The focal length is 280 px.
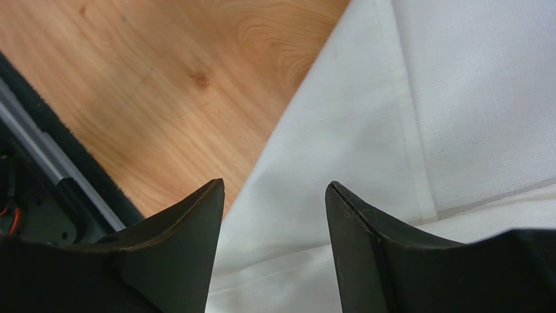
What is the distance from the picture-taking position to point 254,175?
19.9 cm

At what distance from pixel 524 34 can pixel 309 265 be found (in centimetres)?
18.4

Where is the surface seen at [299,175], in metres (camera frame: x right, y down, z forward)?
(0.017, 0.014, 0.189)

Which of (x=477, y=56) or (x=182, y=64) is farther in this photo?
(x=182, y=64)

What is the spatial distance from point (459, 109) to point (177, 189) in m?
0.199

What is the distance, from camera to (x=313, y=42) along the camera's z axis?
18.3 cm

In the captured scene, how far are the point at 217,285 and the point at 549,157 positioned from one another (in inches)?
8.79

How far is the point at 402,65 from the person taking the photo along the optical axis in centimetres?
16.7

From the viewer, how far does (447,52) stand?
16.1 cm

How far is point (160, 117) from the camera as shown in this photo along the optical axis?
0.720 feet

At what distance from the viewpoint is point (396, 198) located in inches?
6.77

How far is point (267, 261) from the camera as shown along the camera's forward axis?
0.199m

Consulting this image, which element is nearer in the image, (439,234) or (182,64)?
(439,234)

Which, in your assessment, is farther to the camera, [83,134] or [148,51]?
[83,134]

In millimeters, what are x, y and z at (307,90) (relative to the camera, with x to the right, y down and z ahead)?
(22, -43, 183)

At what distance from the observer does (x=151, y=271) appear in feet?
0.217

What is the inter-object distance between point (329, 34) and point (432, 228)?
0.448 ft
